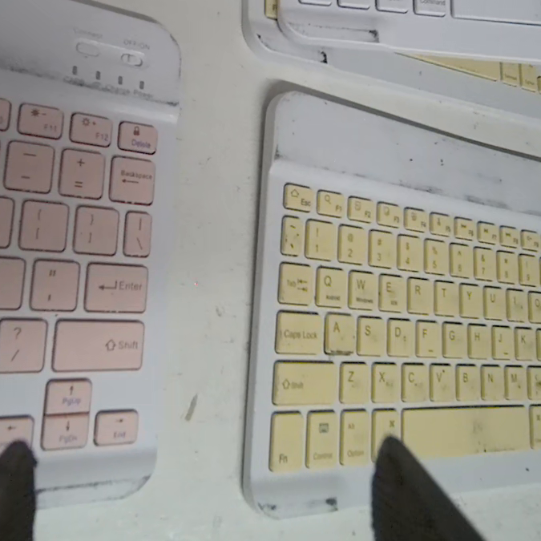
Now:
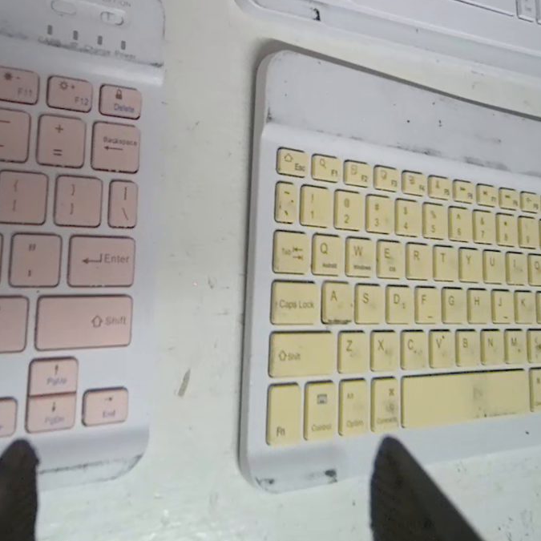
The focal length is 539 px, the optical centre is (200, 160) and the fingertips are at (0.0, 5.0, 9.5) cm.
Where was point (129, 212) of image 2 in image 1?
[143, 242]
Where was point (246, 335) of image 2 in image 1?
[251, 363]
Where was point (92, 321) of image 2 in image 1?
[106, 345]
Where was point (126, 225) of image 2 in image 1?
[140, 254]
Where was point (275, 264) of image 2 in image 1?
[280, 295]
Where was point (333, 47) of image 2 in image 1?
[339, 88]
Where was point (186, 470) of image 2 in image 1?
[191, 492]
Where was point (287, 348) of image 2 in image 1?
[291, 377]
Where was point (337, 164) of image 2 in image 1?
[342, 200]
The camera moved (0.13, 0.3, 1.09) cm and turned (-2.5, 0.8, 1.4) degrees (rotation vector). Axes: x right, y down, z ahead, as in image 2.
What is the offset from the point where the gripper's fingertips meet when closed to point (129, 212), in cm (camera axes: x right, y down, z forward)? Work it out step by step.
Same point in image 1: (143, 242)
Lens distortion: small
With the camera's turn undone = (143, 242) rotated by (2.5, -0.8, -1.4) degrees = (137, 220)
Disparity in x = 137 - 129 = 8 px, too small to triangulate
Estimated depth ≈ 16.9 cm
Right of the camera = (x - centre x) · depth / focal length = (129 - 200) · 16.9 / 539 = -2.2 cm
Down from the camera = (y - centre y) · depth / focal length = (212 - 160) · 16.9 / 539 = 1.6 cm
From the fingertips = (right, down, depth) - fingertips = (-2.2, 1.6, 16.9) - (0.0, 5.0, 9.5) = (-2.2, -3.4, 7.4) cm
Between the fingers? no
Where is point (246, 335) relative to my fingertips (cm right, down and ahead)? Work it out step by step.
Same point in image 1: (251, 363)
Lens distortion: small
With the camera's turn undone = (251, 363) rotated by (2.5, -0.8, -1.4) degrees = (247, 335)
Disparity in x = 247 - 246 = 1 px, too small to triangulate
Estimated depth ≈ 19.1 cm
Right of the camera ≈ 1.6 cm
Down from the camera ≈ 5.8 cm
From the fingertips = (right, down, depth) - fingertips = (1.6, 5.8, 19.1) - (0.0, 5.0, 9.5) = (1.6, 0.8, 9.6) cm
Between the fingers? no
